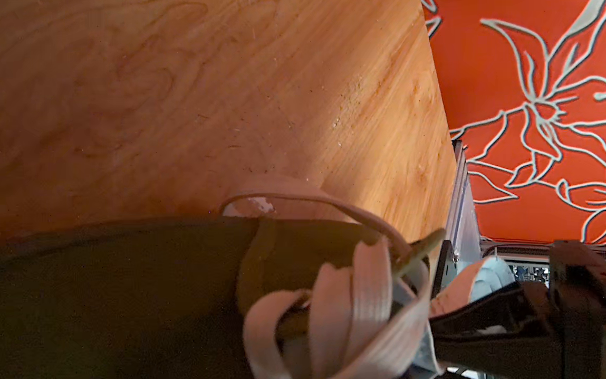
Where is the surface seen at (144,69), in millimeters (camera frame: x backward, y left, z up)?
(-154, 59, 45)

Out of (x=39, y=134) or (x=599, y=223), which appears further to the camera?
(x=599, y=223)

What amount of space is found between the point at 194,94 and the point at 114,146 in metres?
0.041

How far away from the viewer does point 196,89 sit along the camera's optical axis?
172mm

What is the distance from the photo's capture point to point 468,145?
63.2 cm

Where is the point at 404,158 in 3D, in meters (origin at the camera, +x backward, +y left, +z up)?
(-0.381, -0.116, 0.033)

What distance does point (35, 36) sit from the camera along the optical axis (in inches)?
5.03

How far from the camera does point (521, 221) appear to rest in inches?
26.93

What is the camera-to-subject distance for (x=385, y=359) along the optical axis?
0.078 m

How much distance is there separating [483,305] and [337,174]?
13.2 centimetres

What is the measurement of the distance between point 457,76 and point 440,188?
0.198 m

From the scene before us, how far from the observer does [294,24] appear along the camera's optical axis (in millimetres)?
226

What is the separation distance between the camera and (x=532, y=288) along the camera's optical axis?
0.209 metres

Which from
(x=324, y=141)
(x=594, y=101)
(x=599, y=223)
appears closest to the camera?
(x=324, y=141)

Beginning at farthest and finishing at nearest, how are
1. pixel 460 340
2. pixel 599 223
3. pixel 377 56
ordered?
pixel 599 223 > pixel 377 56 > pixel 460 340

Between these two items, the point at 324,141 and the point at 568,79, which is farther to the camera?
the point at 568,79

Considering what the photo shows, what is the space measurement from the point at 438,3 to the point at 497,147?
0.271 m

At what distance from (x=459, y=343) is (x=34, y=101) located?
21.6 cm

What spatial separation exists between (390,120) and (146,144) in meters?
0.248

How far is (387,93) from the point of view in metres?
0.343

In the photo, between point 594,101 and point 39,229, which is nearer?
point 39,229

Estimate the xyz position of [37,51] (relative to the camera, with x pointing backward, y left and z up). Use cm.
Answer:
(-12.8, 7.9, 4.0)

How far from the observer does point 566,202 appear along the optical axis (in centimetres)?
60.3
